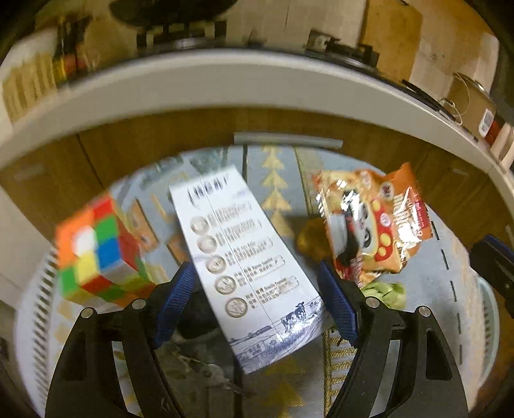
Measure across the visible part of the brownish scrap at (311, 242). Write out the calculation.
Actual span ~ 3.6 cm
Edge pixels: (306, 219), (316, 264)
Apparent span = sqrt((316 - 306)**2 + (264 - 219)**2) = 46 px
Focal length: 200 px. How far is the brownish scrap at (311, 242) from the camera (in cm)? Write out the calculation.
Distance = focal length * actual span / apparent span = 200 * 3.6 / 46 = 15.7 cm
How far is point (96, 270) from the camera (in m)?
0.078
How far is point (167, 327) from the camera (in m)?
0.069
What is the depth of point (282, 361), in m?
0.104
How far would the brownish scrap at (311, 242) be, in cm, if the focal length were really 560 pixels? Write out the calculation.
Distance = focal length * actual span / apparent span = 560 * 3.6 / 46 = 43.8 cm
